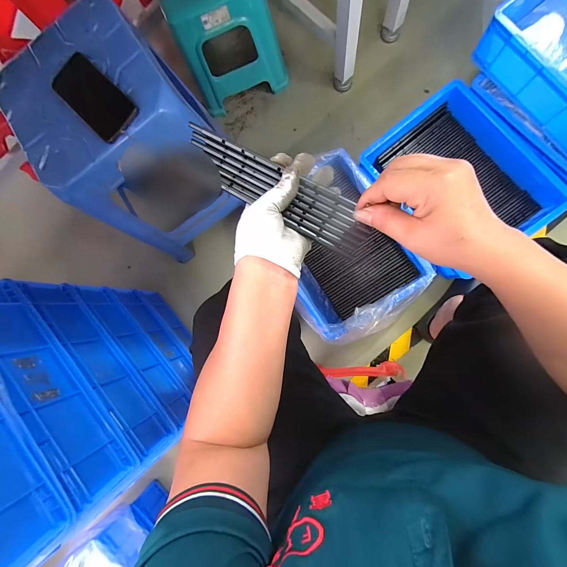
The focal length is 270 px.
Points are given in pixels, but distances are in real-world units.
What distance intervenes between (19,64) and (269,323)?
62.9cm

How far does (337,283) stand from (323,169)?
460 mm

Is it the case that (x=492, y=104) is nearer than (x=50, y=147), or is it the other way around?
(x=50, y=147)

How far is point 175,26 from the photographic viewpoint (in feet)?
2.02

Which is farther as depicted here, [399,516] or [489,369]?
[489,369]

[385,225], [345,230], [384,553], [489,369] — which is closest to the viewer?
[384,553]

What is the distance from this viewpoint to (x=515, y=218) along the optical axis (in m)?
0.70

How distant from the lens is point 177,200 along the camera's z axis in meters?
0.92

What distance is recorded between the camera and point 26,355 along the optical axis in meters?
0.40

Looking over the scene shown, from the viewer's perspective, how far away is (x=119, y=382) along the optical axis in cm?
49.4

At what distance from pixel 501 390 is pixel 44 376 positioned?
0.66 meters

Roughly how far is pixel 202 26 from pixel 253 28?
135 millimetres

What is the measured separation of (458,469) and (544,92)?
800 millimetres

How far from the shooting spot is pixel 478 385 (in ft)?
1.22

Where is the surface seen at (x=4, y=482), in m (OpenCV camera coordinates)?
(-0.306, 0.218, 0.292)

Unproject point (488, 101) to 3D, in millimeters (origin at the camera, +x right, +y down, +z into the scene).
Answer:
(517, -459, 670)

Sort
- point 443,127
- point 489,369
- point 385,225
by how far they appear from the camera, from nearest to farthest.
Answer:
point 385,225 → point 489,369 → point 443,127

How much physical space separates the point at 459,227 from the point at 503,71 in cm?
72.4

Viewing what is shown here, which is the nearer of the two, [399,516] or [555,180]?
[399,516]

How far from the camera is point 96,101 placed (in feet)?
1.38

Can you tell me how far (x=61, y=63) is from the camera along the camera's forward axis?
450 mm

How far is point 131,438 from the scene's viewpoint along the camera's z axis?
438 millimetres

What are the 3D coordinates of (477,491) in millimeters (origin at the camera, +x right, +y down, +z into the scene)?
(144, 154, 197)
